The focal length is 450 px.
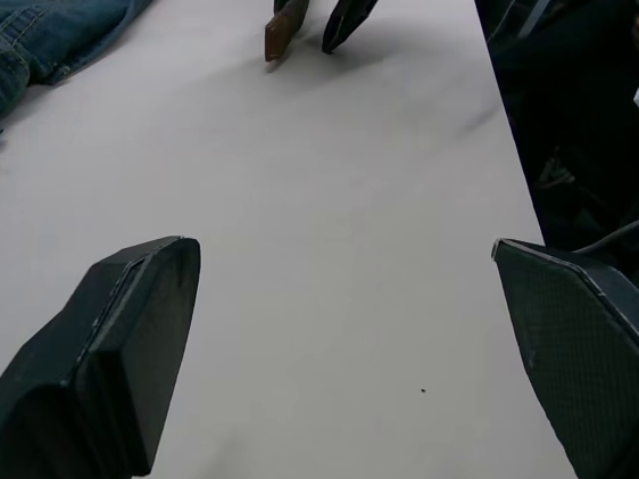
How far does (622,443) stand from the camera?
2.44 inches

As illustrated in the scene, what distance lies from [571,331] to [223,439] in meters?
0.110

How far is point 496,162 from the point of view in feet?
0.967

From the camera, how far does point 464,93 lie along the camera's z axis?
13.78 inches

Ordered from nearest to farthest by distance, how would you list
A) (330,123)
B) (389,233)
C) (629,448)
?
(629,448), (389,233), (330,123)

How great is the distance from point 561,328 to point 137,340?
6.8 cm

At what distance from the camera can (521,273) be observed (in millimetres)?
89

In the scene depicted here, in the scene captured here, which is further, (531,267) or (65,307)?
(531,267)

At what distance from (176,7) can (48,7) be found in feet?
0.337

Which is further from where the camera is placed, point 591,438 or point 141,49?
point 141,49

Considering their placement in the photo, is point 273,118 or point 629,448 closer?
point 629,448

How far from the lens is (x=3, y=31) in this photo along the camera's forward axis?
0.790ft

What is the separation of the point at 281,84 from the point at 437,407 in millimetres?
224

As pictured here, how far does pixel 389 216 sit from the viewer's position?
0.767 ft

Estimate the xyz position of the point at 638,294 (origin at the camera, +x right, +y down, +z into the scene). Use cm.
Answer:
(4.9, 0.8, 6.9)

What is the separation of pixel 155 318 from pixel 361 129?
9.22 inches

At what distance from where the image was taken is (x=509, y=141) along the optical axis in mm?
317

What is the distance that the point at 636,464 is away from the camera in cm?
6.0

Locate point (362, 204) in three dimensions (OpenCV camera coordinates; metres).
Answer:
(0.022, -0.018, 0.235)

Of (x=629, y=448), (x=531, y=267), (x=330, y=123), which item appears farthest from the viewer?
(x=330, y=123)

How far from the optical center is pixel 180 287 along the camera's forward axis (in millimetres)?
86

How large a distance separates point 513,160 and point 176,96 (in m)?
0.219

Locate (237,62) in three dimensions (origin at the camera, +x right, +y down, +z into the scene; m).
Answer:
(-0.057, -0.121, 0.310)
